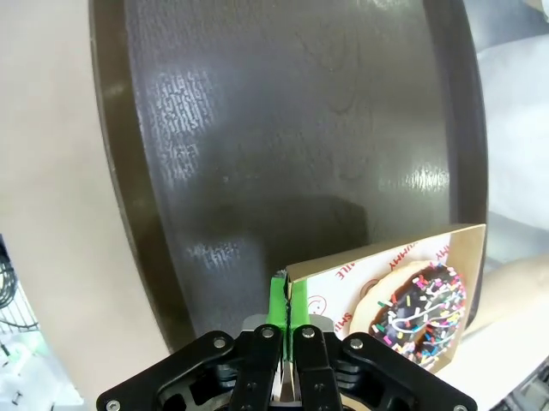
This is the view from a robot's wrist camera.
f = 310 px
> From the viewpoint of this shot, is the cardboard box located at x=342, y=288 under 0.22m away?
yes
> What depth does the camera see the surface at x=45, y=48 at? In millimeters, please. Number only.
302
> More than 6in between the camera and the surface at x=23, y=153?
yes
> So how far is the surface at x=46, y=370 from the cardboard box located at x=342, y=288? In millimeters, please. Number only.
734
